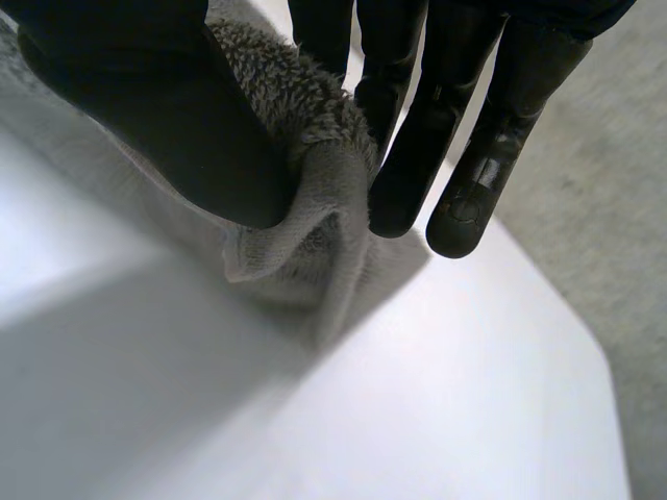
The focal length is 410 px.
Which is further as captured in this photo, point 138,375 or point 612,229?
point 612,229

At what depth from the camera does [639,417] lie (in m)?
0.621

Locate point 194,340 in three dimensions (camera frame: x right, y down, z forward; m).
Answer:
(-0.061, 0.042, 0.183)

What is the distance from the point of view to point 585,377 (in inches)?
19.07

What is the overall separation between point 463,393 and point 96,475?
23.8cm

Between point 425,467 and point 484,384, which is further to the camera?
point 484,384

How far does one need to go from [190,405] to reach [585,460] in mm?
374

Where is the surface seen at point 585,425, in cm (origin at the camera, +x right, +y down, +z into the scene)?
(25.8, 18.1, 41.1)

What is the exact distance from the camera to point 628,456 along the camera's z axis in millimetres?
647

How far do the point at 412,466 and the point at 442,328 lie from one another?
4.76 inches

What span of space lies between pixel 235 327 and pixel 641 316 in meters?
0.619

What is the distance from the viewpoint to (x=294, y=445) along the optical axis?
0.186 meters

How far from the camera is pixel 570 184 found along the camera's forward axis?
22.37 inches

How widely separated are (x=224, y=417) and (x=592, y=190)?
1.895 ft

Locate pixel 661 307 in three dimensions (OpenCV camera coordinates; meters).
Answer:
(0.458, 0.085, 0.562)

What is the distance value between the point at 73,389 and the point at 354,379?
139 mm

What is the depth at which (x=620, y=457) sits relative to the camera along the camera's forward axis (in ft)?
1.397

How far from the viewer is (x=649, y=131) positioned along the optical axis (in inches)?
20.03

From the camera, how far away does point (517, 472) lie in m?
0.287

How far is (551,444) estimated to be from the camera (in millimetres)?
342

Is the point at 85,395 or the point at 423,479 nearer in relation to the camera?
the point at 85,395

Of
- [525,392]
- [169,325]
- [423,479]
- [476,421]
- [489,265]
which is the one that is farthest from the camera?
[489,265]

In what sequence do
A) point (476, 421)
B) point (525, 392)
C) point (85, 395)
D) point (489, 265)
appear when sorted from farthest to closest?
point (489, 265) > point (525, 392) > point (476, 421) > point (85, 395)
